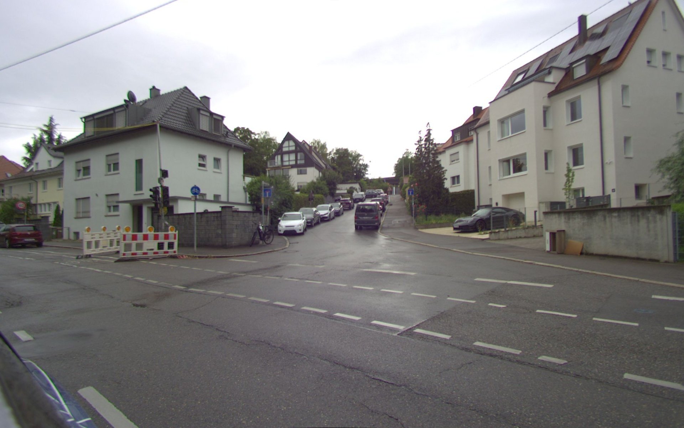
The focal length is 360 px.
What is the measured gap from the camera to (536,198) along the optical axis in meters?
24.2

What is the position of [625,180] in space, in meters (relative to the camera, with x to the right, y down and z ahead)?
(16.80, -1.81, 20.70)

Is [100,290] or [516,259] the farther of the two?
[516,259]

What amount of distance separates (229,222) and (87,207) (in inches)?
728

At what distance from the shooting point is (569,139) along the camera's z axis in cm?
2345

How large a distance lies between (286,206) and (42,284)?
2026cm

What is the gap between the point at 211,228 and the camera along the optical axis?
56.5 feet

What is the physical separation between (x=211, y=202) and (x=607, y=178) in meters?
26.6

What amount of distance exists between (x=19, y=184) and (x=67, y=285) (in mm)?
51692

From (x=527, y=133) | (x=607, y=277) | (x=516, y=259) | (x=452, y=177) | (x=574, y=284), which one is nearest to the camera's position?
(x=574, y=284)

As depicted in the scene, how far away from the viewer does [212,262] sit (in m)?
13.5

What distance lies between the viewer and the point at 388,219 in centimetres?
3606

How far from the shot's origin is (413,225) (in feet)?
94.3

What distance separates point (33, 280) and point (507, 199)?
91.5 feet

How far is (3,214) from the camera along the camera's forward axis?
1636 inches

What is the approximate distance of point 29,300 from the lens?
23.5 feet

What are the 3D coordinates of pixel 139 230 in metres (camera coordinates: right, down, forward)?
(-13.85, 1.21, 24.96)

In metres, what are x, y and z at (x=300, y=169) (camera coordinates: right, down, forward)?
(-7.04, -8.15, 68.26)

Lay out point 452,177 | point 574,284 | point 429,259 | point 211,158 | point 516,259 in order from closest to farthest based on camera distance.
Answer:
1. point 574,284
2. point 516,259
3. point 429,259
4. point 211,158
5. point 452,177

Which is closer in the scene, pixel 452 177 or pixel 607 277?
pixel 607 277

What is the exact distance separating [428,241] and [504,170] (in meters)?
13.1

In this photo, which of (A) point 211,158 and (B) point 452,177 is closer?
(A) point 211,158

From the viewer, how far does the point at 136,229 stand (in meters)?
24.9
